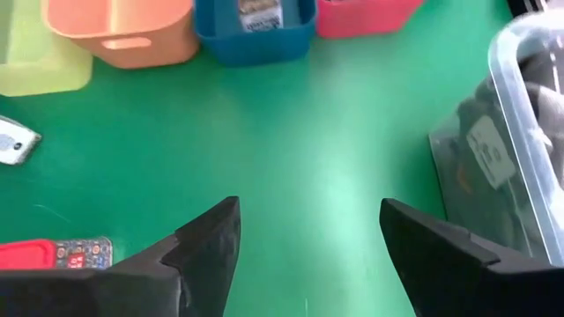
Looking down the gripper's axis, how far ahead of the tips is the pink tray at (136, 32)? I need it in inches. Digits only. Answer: 8.0
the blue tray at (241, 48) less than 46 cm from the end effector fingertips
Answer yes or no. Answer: Yes.
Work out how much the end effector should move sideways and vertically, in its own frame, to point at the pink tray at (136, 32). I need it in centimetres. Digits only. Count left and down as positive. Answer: (15.4, -7.6)
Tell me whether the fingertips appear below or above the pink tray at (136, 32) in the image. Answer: Below.
